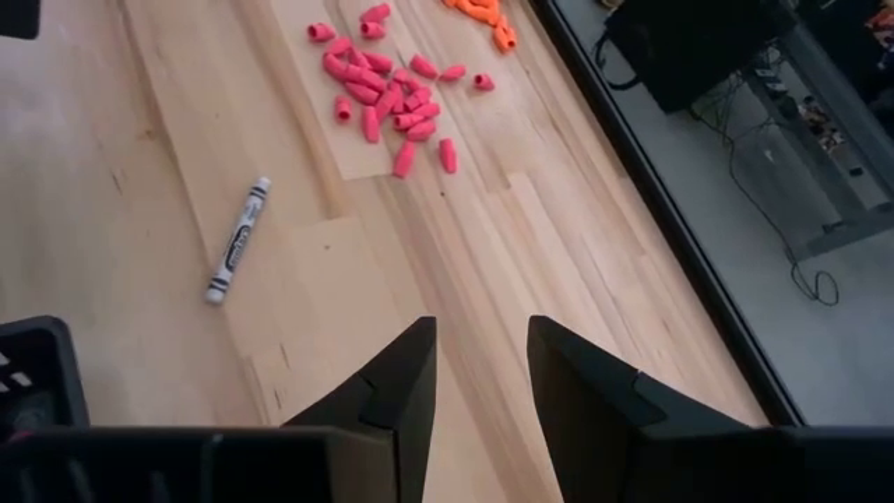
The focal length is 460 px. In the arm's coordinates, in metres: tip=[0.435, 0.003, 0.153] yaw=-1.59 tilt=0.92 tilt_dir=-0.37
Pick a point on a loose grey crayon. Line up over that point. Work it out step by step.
Loose grey crayon: at (239, 239)
Where the gripper would land: (338, 419)
Offset right in the picture ≈ -0.068 m
Offset up in the picture ≈ 0.089 m
Picture right, in the arm's axes = (cos(yaw), sin(yaw)) = (cos(-1.59), sin(-1.59)) = (-0.019, -1.000)
Picture up, in the arm's axes = (-sin(yaw), cos(yaw)) = (1.000, -0.019)
Move = offset right × picture right + offset up × picture up = -0.068 × (-0.019, -1.000) + 0.089 × (1.000, -0.019) = (0.090, 0.066) m
Target = tip + move = (0.435, 0.003) + (0.090, 0.066) = (0.525, 0.069) m
Distance to move = √(0.090² + 0.066²) = 0.112 m
Lined up before moving (within 0.02 m)? 0.112 ≥ 0.02, so no
